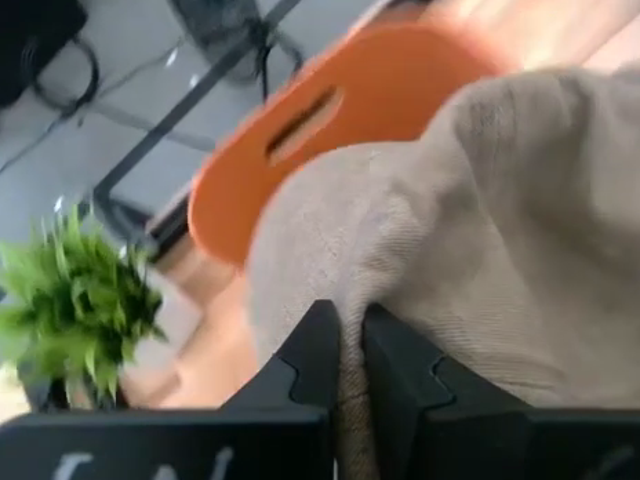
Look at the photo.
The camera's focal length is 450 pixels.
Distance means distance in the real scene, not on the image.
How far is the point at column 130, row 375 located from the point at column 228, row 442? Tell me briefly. The distance is about 15.9 inches.
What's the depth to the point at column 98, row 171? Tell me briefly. It's 64.6 inches away.
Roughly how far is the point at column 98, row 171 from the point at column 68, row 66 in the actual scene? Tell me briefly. Close to 20.9 inches.
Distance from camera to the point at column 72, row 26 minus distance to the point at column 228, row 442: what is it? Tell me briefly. 70.3 inches farther.
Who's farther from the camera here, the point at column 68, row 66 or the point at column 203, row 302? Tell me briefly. The point at column 68, row 66, it's more distant.
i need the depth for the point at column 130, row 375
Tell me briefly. 15.4 inches from the camera.
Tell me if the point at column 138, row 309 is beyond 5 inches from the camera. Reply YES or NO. YES.
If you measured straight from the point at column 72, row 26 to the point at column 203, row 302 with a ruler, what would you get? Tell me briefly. I'd say 76.7 inches.
